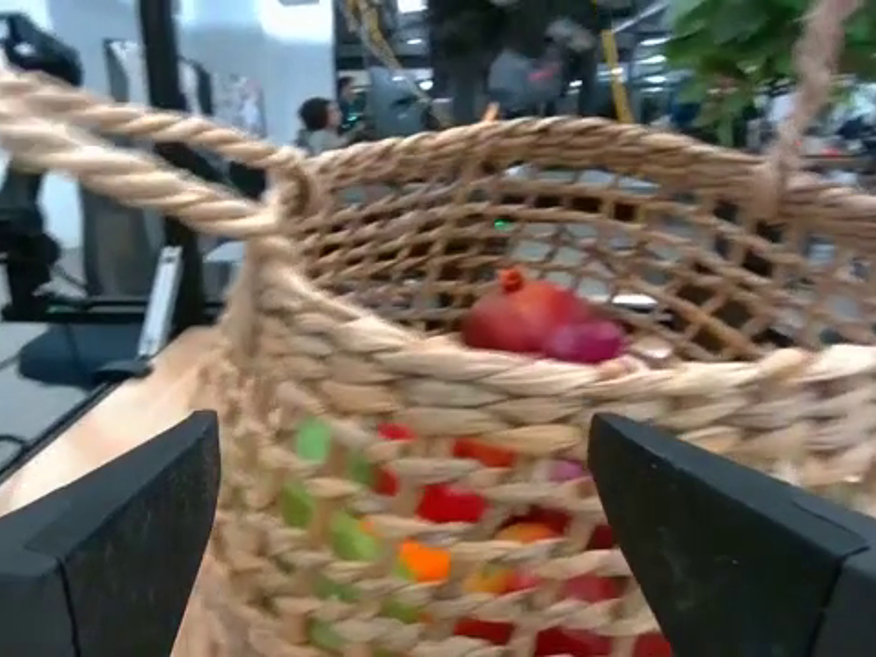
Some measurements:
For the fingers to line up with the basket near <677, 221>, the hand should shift 0.18 metres to the right.
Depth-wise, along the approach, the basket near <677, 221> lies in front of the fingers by 0.25 metres.
